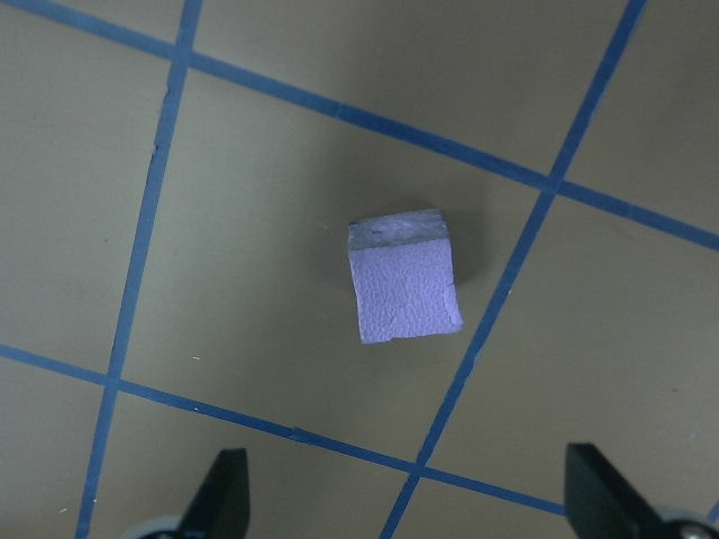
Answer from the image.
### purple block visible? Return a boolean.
true

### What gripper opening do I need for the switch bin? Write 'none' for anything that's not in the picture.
none

